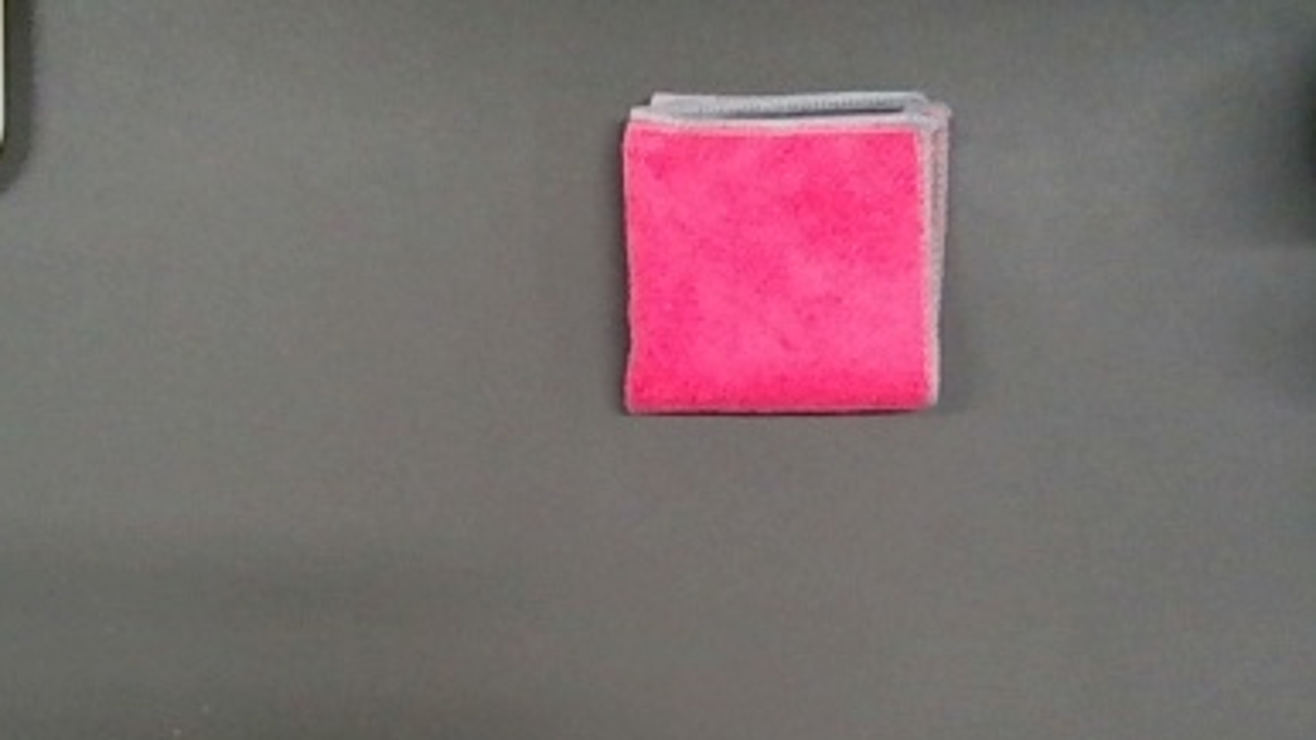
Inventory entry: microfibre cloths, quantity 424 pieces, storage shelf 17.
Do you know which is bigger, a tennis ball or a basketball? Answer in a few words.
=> A basketball is bigger.
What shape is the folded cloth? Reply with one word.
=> Square
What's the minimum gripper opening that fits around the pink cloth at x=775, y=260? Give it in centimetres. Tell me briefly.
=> Maybe 12.1 cm.
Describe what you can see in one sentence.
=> A neatly folded bright pink cloth with pale edging lies on a plain grey surface.
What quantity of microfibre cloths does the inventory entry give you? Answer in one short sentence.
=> The entry lists 424 pieces.
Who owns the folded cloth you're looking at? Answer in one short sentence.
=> I can't tell from the photo who owns it.
